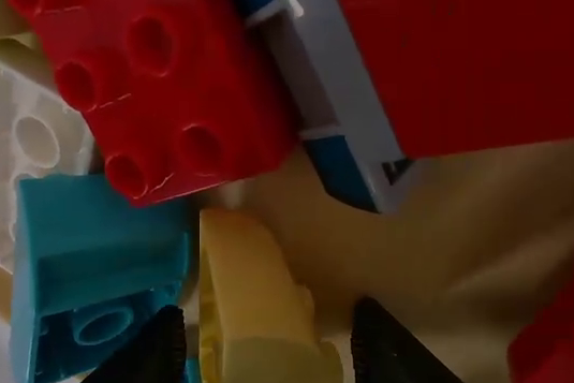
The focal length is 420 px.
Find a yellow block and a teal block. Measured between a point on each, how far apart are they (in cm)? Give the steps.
Yellow block: pixel (265, 342), depth ≈ 6.9 cm
Teal block: pixel (100, 267), depth ≈ 8.3 cm
Offset in the image plane ≈ 3.4 cm
Depth offset = 8.3 - 6.9 = 1.4 cm
Straight-line distance = sqrt(offset in the image plane^2 + depth offset^2) = sqrt(3.4^2 + 1.4^2) = 3.7 cm
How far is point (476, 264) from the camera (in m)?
0.08
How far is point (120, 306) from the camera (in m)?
0.09
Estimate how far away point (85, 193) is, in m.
0.09
